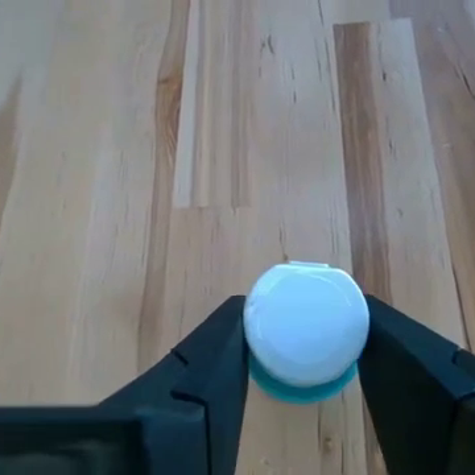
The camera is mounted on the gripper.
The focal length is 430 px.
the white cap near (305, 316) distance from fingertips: 2.0 cm.
